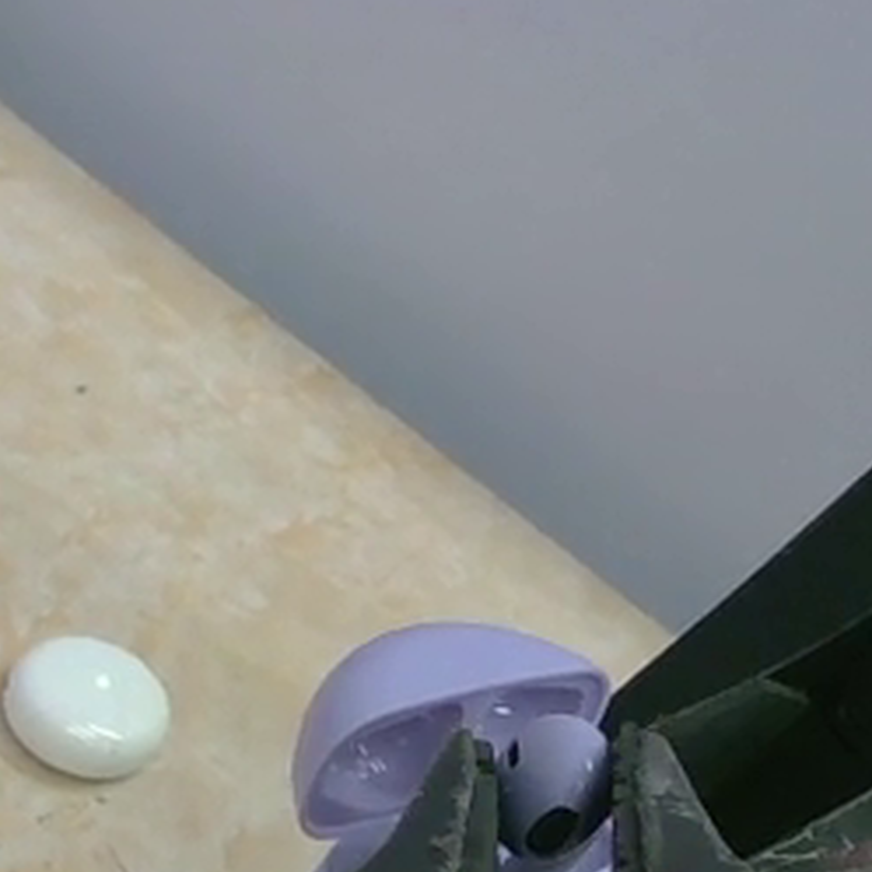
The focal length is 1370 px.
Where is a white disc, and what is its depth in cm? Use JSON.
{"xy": [89, 709], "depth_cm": 40.4}
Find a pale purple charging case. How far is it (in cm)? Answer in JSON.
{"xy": [421, 684], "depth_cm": 15.8}
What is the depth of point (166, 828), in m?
0.412
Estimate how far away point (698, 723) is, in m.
0.204
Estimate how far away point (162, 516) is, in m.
0.526
